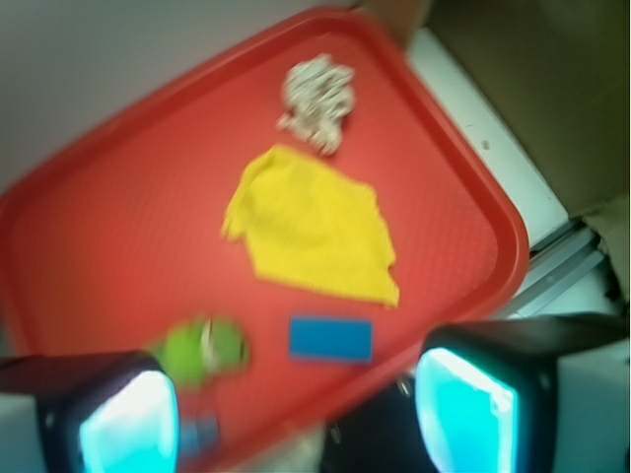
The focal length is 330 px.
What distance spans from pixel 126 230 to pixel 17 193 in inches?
4.97

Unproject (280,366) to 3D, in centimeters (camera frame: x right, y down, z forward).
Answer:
(-1.6, 10.6, 27.4)

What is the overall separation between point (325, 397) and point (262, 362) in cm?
6.0

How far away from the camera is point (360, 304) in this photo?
0.909ft

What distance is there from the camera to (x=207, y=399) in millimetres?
273

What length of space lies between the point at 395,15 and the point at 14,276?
1.438ft

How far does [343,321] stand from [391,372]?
0.054m

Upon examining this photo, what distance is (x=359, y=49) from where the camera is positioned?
31.1 cm

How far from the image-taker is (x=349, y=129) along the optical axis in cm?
30.0

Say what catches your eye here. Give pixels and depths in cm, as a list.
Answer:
- cloth (311, 228): 28.1 cm
- sponge (199, 434): 26.0 cm
- blue block (331, 338): 26.4 cm
- plush toy (201, 350): 25.6 cm
- paper (315, 98): 28.7 cm
- tray (109, 228): 29.9 cm

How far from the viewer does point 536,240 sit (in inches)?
10.77

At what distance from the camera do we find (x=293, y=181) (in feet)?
0.928

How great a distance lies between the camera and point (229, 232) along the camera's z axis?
291 mm

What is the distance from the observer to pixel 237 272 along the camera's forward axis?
28.8cm

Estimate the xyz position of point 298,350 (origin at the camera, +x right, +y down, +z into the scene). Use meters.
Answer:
(-0.001, 0.090, 0.266)
